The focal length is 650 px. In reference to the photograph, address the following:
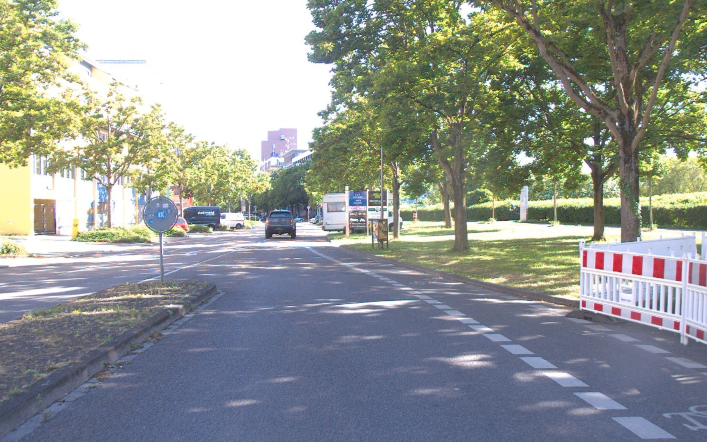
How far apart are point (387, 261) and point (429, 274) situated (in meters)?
5.14

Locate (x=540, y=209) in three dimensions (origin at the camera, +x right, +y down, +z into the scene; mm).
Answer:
(16266, -973, 56224)

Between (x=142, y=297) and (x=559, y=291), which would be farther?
(x=559, y=291)

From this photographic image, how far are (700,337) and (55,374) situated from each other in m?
7.08

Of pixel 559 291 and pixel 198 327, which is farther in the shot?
pixel 559 291

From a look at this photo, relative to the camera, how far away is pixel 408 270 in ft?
61.1

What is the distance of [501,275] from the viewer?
16.0 m

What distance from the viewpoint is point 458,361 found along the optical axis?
6871 mm

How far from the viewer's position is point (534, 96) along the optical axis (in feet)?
115

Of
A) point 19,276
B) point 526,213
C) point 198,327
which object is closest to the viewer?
point 198,327

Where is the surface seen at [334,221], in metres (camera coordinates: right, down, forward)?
(-1.38, 0.00, 46.44)

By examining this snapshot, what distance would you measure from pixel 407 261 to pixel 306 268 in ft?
11.2

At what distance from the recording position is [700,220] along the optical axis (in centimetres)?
3885

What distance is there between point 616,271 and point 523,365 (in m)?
3.28

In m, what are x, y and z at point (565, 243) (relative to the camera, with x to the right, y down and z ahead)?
(9.88, 0.99, 30.17)

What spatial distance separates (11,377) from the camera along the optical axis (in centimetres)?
550

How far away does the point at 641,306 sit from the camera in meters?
10.3

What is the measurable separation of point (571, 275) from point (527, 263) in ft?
12.4

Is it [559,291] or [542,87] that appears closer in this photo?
[559,291]

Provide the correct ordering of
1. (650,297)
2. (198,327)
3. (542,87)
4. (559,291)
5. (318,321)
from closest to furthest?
(198,327) < (318,321) < (650,297) < (559,291) < (542,87)

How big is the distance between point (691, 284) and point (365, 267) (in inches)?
487

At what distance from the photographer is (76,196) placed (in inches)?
2083

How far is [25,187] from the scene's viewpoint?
4494cm
